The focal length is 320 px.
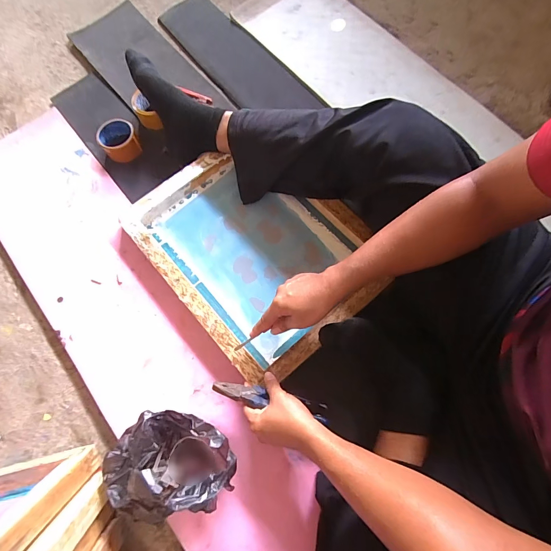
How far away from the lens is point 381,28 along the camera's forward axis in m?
0.83

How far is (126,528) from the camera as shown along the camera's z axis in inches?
20.93

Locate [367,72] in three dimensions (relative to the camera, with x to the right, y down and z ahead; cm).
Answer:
(22.4, -49.5, 78.4)

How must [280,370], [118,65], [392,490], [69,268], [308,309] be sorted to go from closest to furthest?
1. [392,490]
2. [308,309]
3. [280,370]
4. [69,268]
5. [118,65]

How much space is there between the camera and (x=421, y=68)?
2.569ft

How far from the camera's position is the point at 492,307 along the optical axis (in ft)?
1.59

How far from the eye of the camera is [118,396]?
594 millimetres

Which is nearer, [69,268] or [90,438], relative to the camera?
[90,438]

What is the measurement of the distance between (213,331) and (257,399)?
0.15 meters

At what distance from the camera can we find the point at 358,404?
20.88 inches

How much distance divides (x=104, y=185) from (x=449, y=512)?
816 mm

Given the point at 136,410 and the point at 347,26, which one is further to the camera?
the point at 347,26

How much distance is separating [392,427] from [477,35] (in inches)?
37.59

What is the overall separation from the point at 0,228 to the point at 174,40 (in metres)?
0.63

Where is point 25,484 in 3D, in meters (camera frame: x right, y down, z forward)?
(-0.410, 0.342, 0.527)

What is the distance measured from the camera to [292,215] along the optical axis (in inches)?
27.04

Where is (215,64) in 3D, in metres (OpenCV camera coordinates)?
(-0.149, -0.527, 0.804)

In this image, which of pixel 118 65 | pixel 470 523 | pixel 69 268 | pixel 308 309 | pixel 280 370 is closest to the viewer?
pixel 470 523

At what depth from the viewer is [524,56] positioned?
0.79 metres

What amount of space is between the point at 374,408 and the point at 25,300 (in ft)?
2.33

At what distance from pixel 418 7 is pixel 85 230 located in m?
1.01

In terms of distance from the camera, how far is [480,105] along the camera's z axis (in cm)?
75.1

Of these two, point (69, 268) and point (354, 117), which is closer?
point (354, 117)
